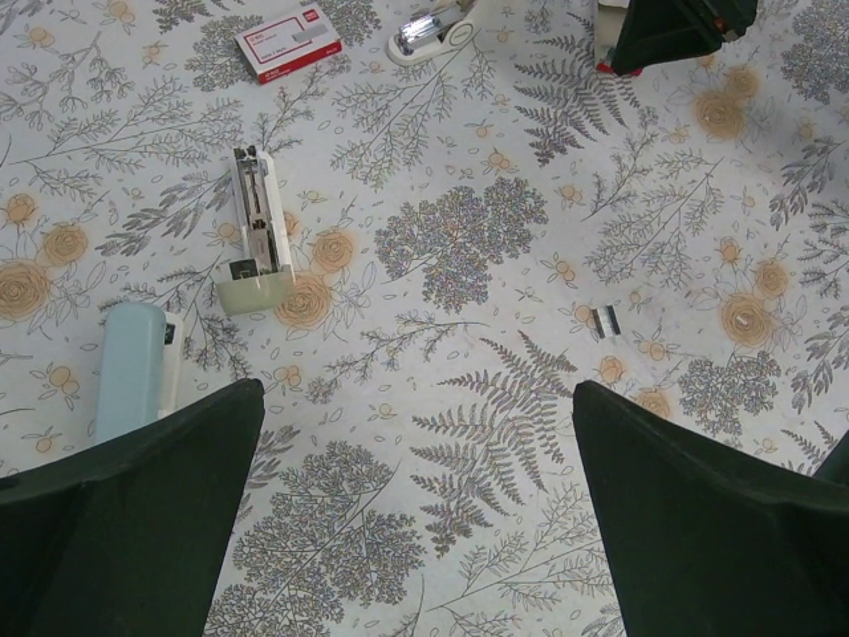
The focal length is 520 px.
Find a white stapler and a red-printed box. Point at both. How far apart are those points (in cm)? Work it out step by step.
White stapler: pixel (263, 275), depth: about 29.7 cm
Red-printed box: pixel (279, 47), depth: about 37.4 cm
Gap in the image plane: about 17.5 cm
Depth gap = 37.4 - 29.7 = 7.7 cm
Total distance = sqrt(gap in the image plane^2 + depth gap^2) = sqrt(17.5^2 + 7.7^2) = 19.1 cm
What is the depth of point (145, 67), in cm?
37.2
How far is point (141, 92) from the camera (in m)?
0.368
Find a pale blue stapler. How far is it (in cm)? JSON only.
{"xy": [142, 341], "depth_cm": 28.9}
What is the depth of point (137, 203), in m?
0.351
